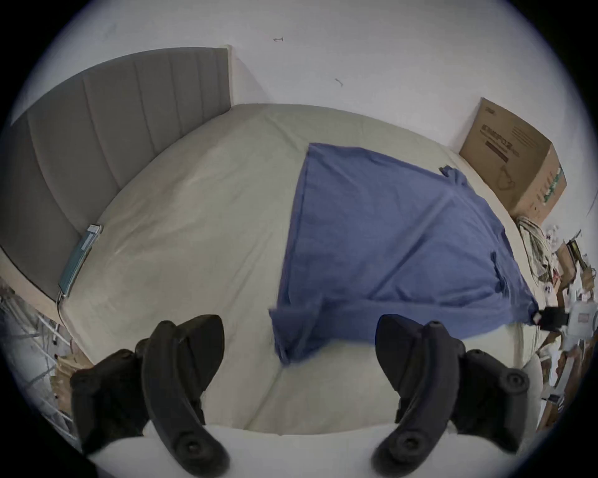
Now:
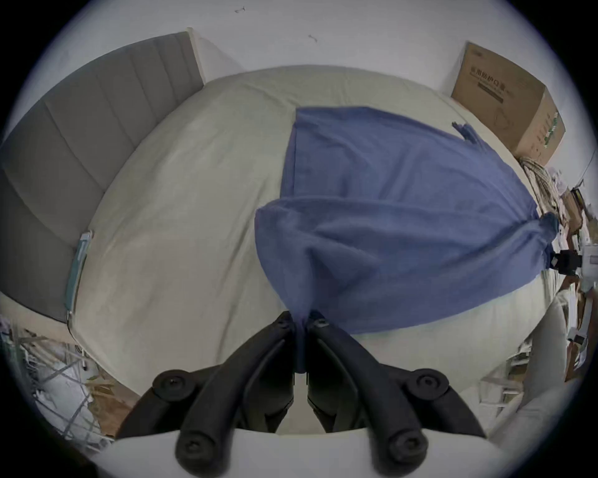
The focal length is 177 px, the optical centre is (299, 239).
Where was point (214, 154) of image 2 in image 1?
[230, 188]
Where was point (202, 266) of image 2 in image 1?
[207, 294]
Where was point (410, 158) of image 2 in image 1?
[405, 221]
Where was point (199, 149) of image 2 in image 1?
[217, 179]
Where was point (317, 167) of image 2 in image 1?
[321, 222]
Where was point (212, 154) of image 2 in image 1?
[229, 187]
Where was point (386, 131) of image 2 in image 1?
[389, 191]
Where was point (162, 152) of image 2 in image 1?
[181, 169]
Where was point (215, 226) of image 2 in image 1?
[224, 261]
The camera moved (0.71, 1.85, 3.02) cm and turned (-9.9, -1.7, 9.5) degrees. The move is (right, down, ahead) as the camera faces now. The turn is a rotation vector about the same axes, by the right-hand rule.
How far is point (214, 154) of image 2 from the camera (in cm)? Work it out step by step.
In image 1: (230, 188)
Lens distortion: too large to triangulate
Estimated depth ≈ 23.4 cm
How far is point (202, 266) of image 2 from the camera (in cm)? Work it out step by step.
In image 1: (207, 294)
Lens distortion: too large to triangulate
Estimated depth ≈ 15.2 cm
